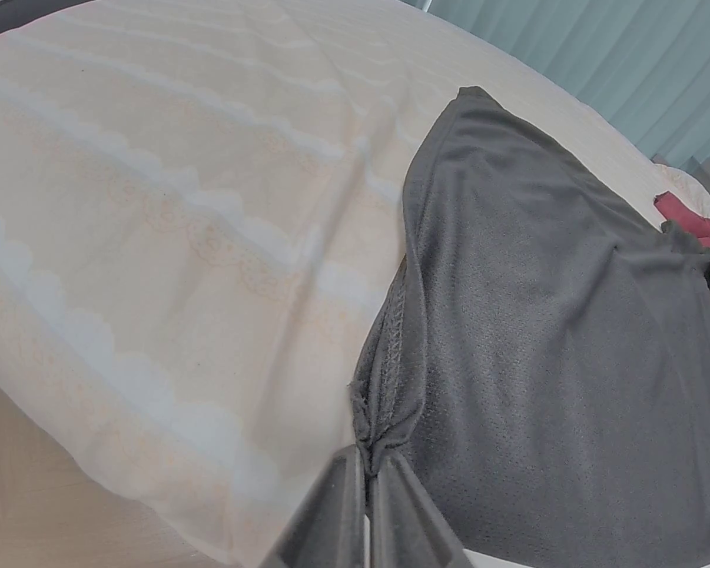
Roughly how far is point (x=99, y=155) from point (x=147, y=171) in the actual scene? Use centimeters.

As the crow flies, point (x=99, y=155) to point (x=147, y=171) is 3.5 cm.

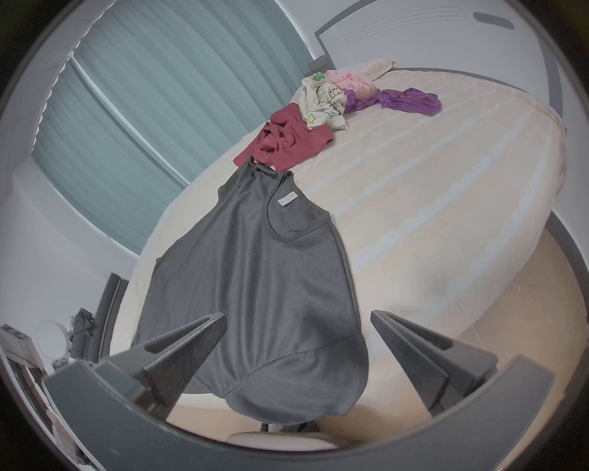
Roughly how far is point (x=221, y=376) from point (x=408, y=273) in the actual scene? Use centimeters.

As the crow flies, point (x=221, y=376) to point (x=408, y=273) is 23.7 cm.

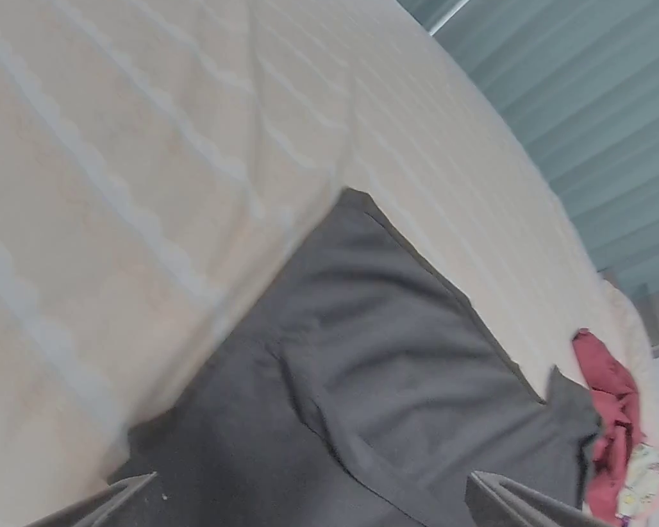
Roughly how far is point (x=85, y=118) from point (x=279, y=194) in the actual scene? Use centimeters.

As the crow flies, point (x=85, y=118) to point (x=279, y=194) is 14.4 cm.

